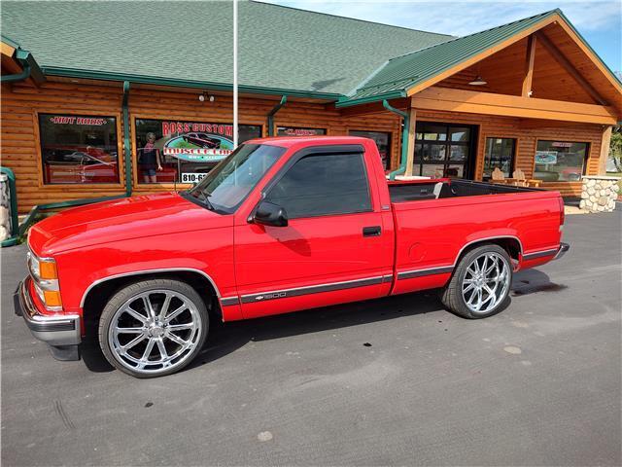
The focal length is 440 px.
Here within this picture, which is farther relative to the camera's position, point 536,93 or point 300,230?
point 536,93

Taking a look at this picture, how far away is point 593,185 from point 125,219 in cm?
1591

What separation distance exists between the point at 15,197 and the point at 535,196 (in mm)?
8692

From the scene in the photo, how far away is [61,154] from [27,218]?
240cm

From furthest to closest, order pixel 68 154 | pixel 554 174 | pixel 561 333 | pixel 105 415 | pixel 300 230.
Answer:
pixel 554 174
pixel 68 154
pixel 561 333
pixel 300 230
pixel 105 415

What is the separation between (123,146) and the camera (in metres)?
11.3

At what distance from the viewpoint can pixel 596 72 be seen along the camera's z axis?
12422mm

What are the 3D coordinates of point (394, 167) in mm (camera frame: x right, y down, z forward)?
(2799, -2210, 14836)

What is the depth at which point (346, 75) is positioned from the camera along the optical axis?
540 inches

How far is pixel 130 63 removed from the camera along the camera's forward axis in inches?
425

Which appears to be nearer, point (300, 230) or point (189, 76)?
point (300, 230)

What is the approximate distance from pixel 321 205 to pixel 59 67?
27.2ft

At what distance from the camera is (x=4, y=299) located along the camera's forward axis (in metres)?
5.32

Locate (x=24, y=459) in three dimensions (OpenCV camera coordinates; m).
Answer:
(-1.71, 1.35, 2.63)

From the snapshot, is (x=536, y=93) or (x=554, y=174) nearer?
(x=536, y=93)

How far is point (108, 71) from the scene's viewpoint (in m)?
9.88

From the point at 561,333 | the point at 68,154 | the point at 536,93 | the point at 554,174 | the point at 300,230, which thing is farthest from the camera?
the point at 554,174

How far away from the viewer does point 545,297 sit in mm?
5770

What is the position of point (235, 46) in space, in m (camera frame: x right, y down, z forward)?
(-1.58, -3.92, 9.23)

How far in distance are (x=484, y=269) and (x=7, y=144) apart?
35.4 ft

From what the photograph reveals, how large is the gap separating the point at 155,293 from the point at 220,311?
60 centimetres

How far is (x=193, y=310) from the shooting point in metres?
3.66

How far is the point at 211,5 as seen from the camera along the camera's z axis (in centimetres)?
1609
